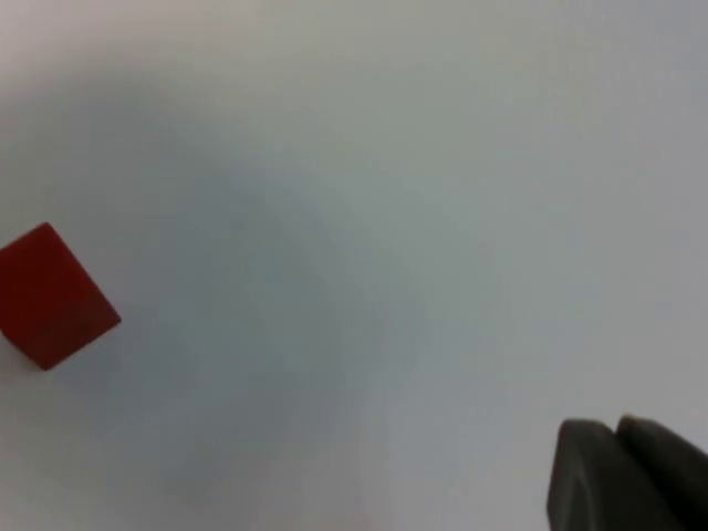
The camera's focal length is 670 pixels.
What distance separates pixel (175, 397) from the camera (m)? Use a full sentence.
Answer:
Seen from the camera, pixel (175, 397) lies at a depth of 0.378 m.
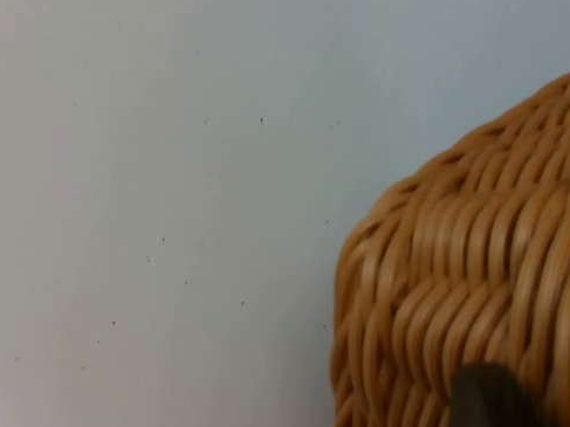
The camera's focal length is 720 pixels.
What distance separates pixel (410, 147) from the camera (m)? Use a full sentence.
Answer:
Seen from the camera, pixel (410, 147) lies at a depth of 0.390 m.
